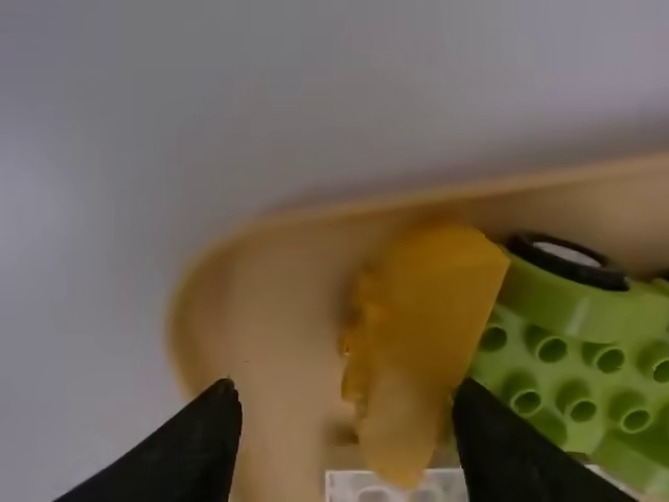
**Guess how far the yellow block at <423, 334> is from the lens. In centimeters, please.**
9.2

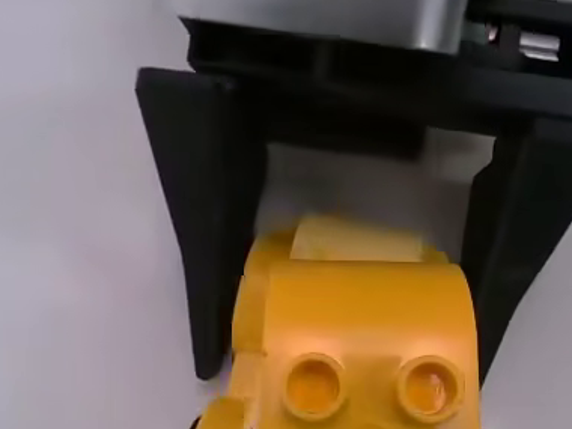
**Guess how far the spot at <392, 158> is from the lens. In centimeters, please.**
20.3

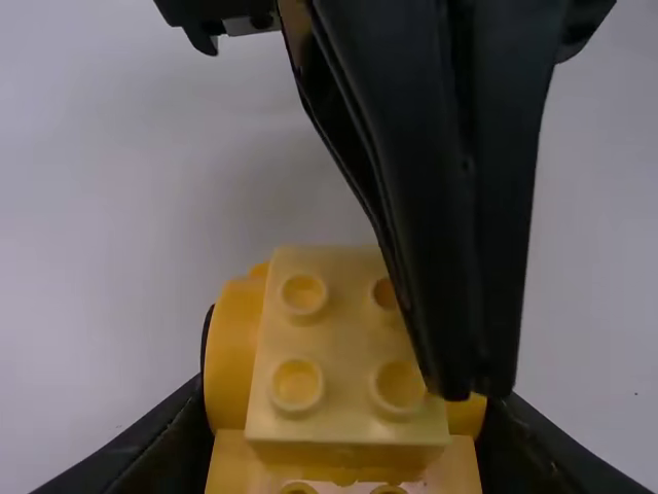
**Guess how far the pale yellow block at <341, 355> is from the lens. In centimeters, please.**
6.7

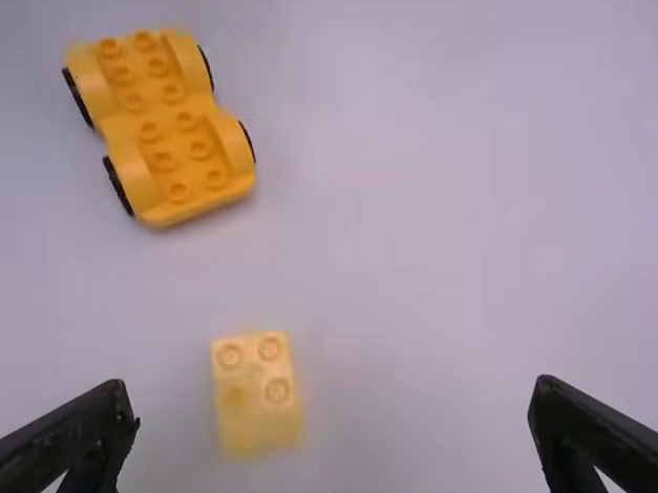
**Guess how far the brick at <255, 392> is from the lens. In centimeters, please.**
15.5

